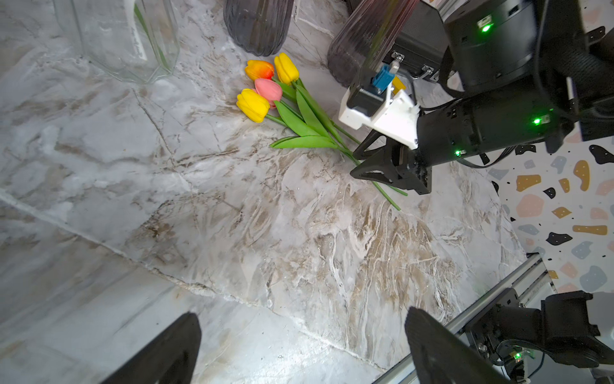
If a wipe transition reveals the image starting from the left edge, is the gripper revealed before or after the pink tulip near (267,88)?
after
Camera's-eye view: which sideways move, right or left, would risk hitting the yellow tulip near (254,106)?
left
